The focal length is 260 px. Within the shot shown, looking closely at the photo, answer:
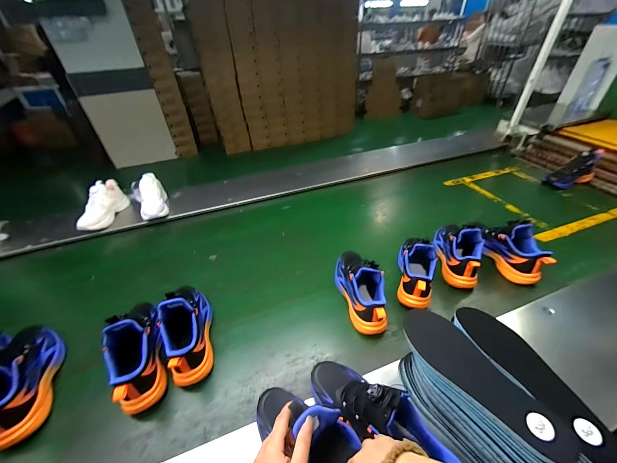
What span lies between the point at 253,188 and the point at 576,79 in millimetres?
2230

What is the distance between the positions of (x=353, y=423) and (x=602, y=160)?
1.72 metres

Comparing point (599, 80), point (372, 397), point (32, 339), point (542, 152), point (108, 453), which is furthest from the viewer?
point (599, 80)

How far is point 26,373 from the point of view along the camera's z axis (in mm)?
539

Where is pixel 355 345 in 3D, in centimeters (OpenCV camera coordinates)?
(11.4, 27.6, 63.8)

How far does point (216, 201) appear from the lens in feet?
5.68

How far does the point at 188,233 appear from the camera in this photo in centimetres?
109.5

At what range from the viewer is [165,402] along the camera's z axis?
21.89 inches

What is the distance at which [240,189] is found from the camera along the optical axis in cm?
183.0

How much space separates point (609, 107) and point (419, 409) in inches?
90.49

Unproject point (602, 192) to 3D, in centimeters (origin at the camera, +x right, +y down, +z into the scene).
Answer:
(133.3, -17.9, 118.7)

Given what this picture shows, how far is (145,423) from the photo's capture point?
525 millimetres

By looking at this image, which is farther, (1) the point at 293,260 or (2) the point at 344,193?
(2) the point at 344,193

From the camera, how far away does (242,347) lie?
0.63 metres

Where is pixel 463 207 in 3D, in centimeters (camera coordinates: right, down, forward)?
(66.4, -10.4, 112.3)

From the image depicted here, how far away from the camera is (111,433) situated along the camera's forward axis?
1.709 ft

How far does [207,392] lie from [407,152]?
213.8cm

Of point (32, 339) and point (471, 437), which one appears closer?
point (471, 437)

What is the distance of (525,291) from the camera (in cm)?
73.4

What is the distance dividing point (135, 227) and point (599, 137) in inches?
91.11

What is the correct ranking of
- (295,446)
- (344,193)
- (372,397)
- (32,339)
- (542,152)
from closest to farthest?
(295,446) < (372,397) < (32,339) < (344,193) < (542,152)

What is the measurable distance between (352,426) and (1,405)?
0.63 metres

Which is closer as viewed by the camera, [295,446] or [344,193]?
[295,446]
